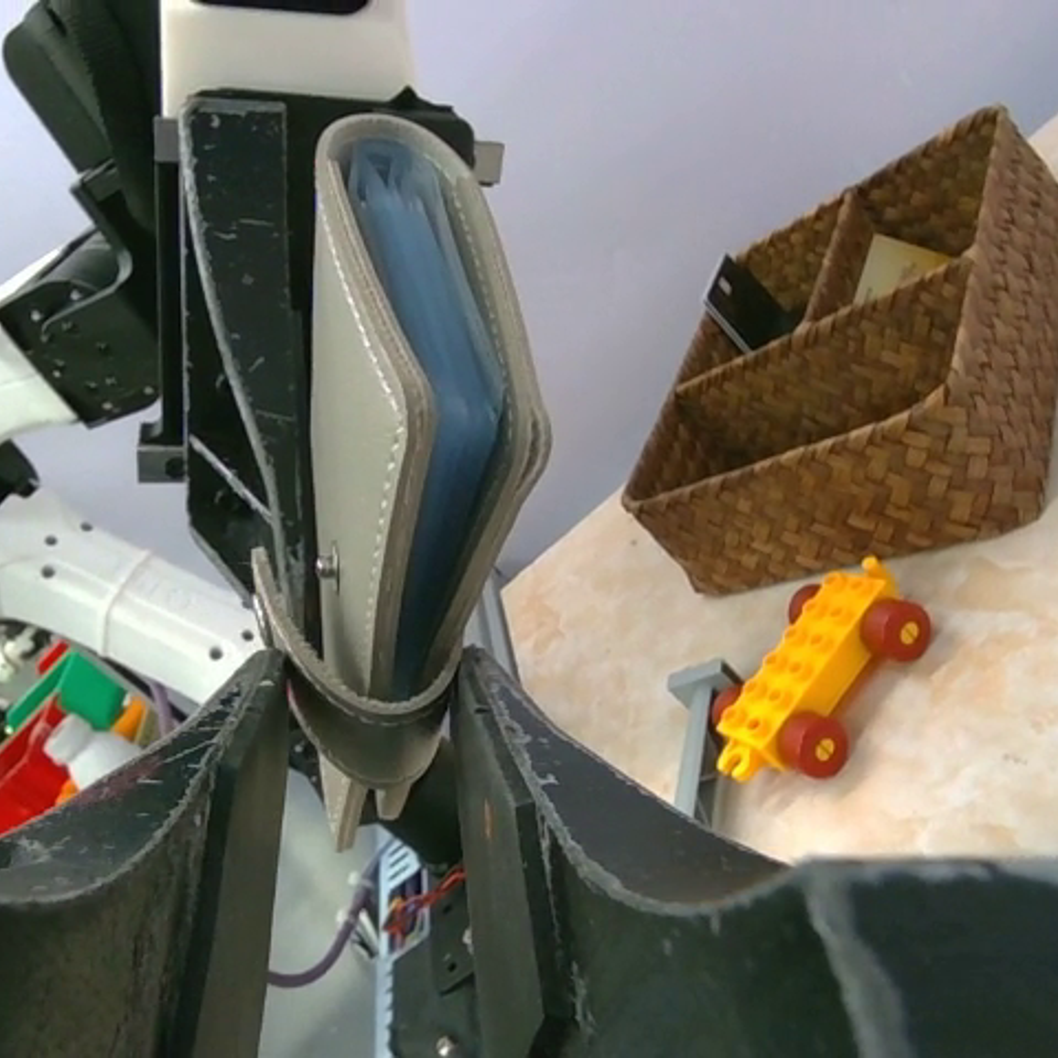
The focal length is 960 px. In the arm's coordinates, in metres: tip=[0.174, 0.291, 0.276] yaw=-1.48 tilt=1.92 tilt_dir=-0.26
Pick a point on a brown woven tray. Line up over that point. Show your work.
Brown woven tray: pixel (847, 446)
Spot straight below the gripper: (371, 666)
Error right in the picture ~ 0.123 m
Error up in the picture ~ 0.282 m
Picture right, in the arm's axes = (cos(yaw), sin(yaw)) = (cos(-1.48), sin(-1.48)) = (0.091, -0.996)
Picture up, in the arm's axes = (-sin(yaw), cos(yaw)) = (0.996, 0.091)
Move = error right * picture right + error up * picture up = 0.123 * (0.091, -0.996) + 0.282 * (0.996, 0.091) = (0.292, -0.097) m
New position = tip + move = (0.174, 0.291) + (0.292, -0.097) = (0.466, 0.194) m
Length of the move = sqrt(0.292**2 + (-0.097)**2) = 0.308 m
Lined up already (within 0.02 m)? 0.308 >= 0.02, so no
